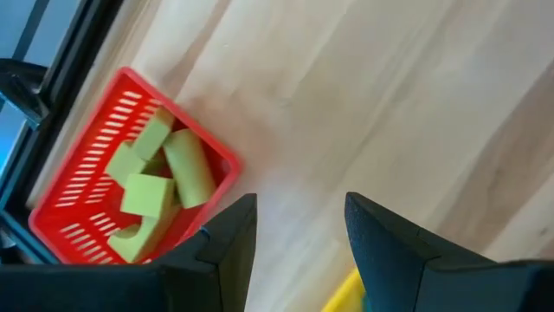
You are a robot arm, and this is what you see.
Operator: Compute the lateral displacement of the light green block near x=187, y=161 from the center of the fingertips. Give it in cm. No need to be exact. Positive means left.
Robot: +8
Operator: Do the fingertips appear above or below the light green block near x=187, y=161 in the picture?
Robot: below
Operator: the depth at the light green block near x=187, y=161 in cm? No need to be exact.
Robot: 22
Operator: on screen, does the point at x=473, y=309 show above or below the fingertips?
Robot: below
